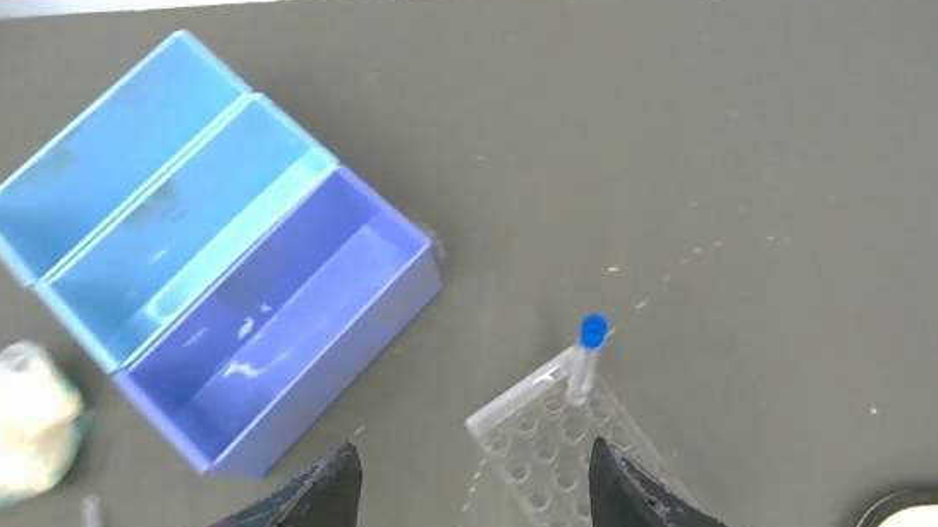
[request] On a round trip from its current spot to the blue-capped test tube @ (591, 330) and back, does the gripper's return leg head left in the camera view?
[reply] Yes
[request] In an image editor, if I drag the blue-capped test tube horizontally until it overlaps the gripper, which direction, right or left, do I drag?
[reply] Left
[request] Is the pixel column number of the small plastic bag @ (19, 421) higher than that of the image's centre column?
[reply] No
